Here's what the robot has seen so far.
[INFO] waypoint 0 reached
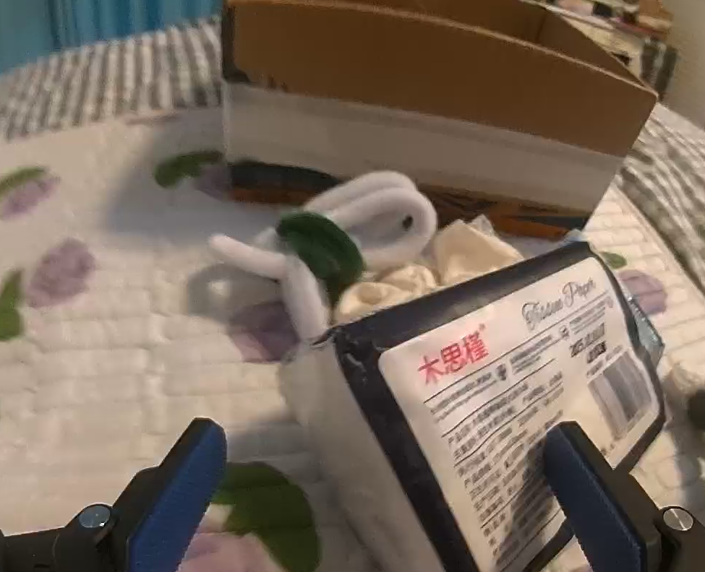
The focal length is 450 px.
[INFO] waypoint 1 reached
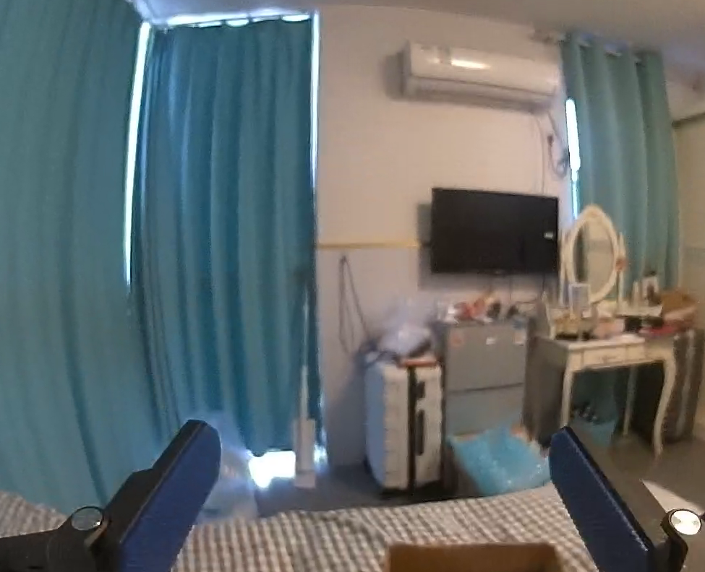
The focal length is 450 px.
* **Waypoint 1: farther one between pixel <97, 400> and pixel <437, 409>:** Pixel <437, 409>
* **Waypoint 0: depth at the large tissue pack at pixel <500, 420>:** 9.5 cm
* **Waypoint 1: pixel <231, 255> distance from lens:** 216.3 cm
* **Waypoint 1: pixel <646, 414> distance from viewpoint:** 210.2 cm
